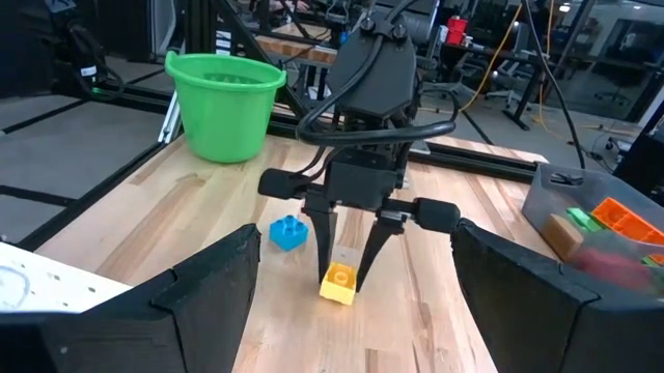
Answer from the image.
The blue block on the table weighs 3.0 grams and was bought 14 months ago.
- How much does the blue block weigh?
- The blue block weighs 3.0 grams.
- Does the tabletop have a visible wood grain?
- Yes, it does.
- I'm about to grab the blue brick at pixel (288,233). How wide is it? Roughly is fine. Write numbers in words.
- Forty-three millimetres.
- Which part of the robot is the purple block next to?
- The block by the robot's gripper fingers is yellow, not purple.
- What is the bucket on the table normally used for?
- Holding and carrying things
